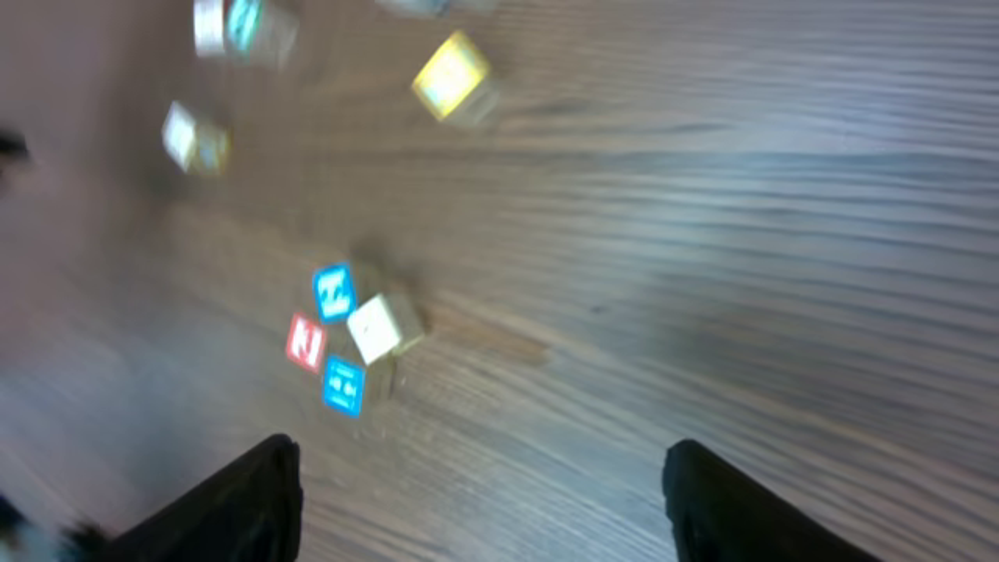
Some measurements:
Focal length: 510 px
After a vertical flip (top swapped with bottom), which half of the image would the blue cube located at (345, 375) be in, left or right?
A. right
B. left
B
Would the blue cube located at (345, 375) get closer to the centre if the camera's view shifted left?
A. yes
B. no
A
